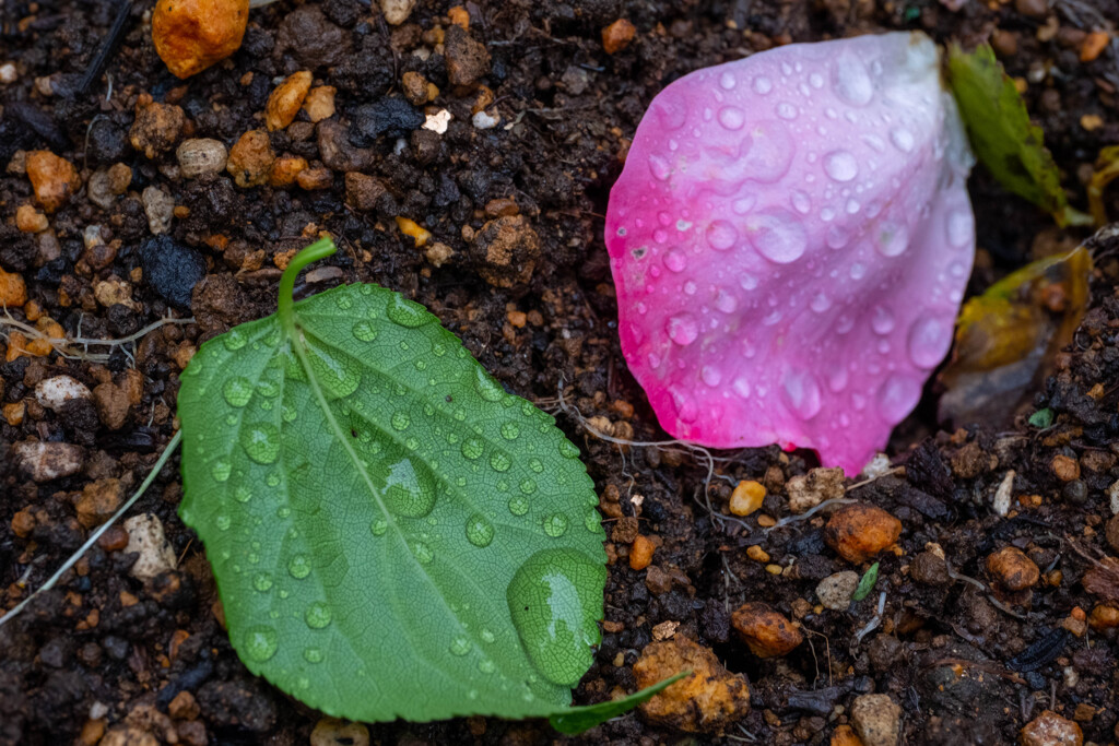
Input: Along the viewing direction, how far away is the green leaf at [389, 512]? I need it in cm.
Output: 10.4 centimeters.
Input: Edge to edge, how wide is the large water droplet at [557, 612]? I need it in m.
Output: 0.008 meters.
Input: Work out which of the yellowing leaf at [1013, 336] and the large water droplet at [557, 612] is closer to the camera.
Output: The large water droplet.
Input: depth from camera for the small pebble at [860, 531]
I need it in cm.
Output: 11.1 centimeters.
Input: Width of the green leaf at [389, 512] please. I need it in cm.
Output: 4.2 centimeters.
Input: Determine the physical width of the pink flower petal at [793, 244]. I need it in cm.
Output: 3.6 centimeters.
